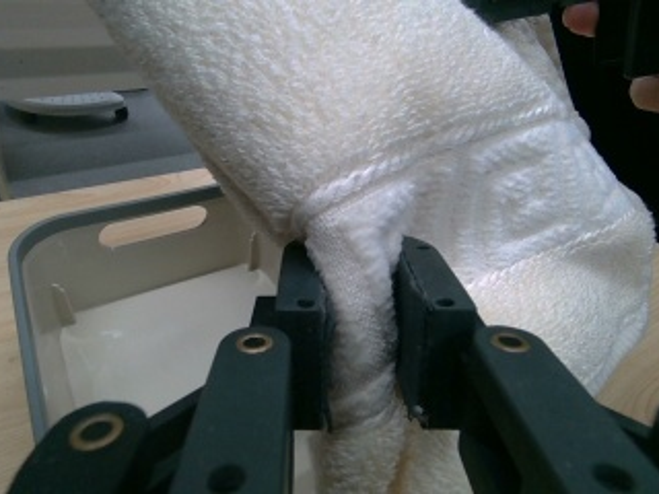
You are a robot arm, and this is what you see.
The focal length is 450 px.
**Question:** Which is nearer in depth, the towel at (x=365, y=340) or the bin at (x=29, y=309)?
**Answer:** the towel

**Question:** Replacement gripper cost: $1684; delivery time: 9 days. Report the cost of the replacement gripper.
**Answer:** The replacement gripper costs $1684.

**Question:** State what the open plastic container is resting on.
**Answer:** The container is on a light wooden surface.

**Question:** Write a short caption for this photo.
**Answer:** Gripper holding a white towel

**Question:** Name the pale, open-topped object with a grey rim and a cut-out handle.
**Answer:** A plastic bin

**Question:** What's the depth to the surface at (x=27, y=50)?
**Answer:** 1131 millimetres

